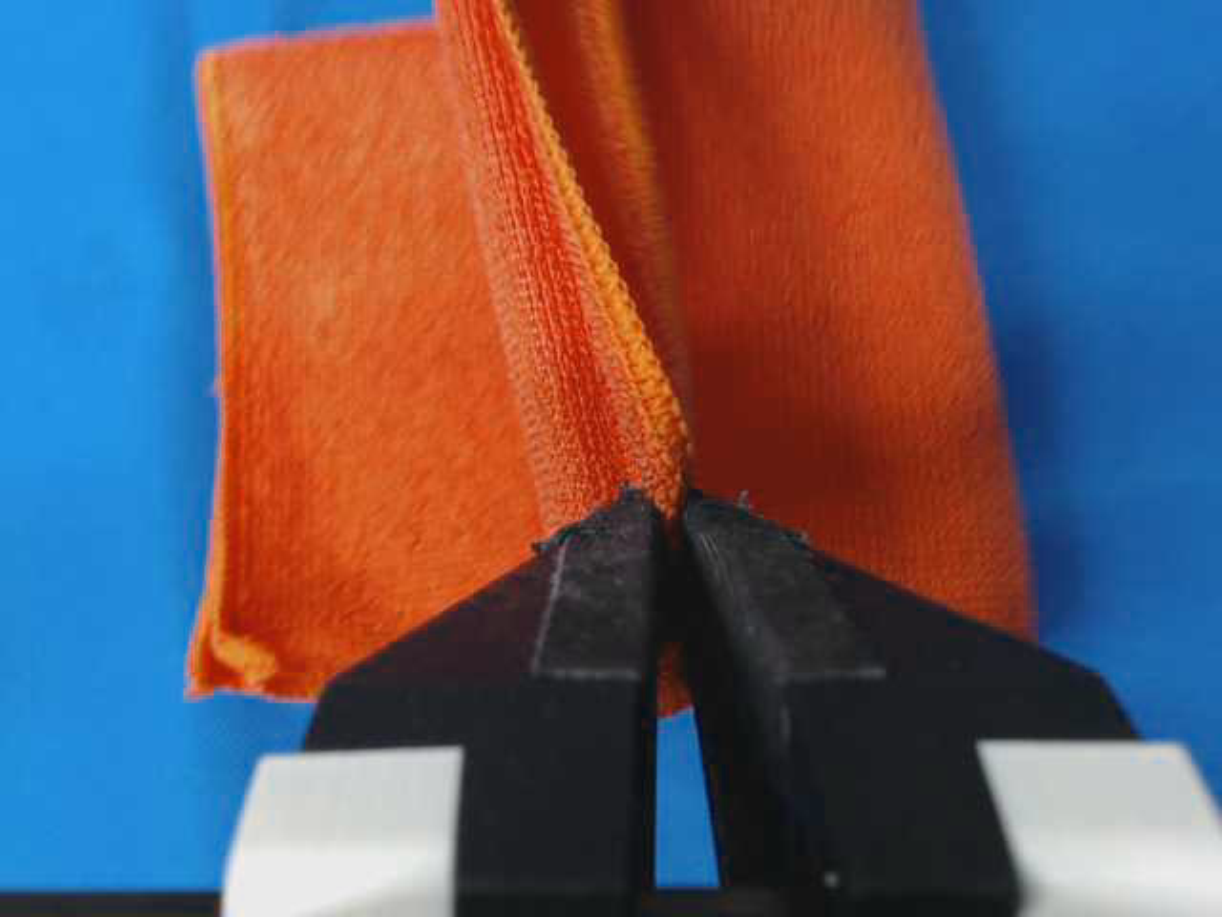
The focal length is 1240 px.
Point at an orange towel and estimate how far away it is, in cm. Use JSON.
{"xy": [472, 348], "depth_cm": 23.2}
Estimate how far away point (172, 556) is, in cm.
24.9
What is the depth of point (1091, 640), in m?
0.221
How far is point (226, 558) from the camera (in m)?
0.227
